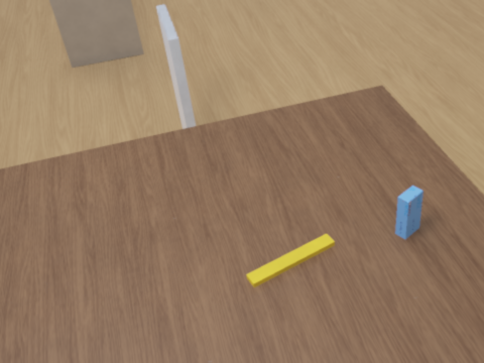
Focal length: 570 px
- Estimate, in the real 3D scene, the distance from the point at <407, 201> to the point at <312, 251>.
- 13.4 cm.
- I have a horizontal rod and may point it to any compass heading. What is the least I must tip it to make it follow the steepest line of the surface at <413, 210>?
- 90 deg.
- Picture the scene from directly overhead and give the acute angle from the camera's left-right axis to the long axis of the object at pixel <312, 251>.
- 29 deg.
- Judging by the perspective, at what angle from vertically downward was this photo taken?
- 52 deg.
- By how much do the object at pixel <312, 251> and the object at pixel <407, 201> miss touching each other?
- 8.1 cm.
